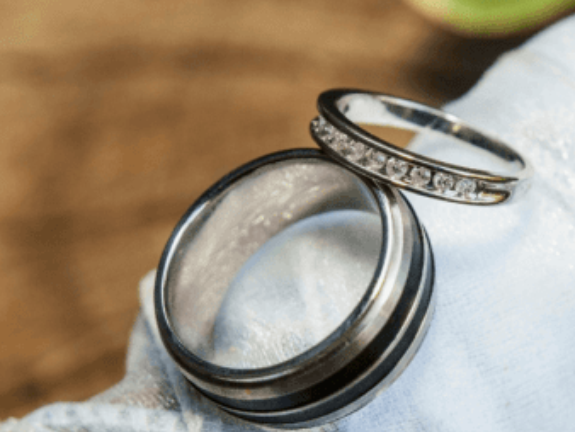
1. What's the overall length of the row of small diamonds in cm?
~1.5 cm
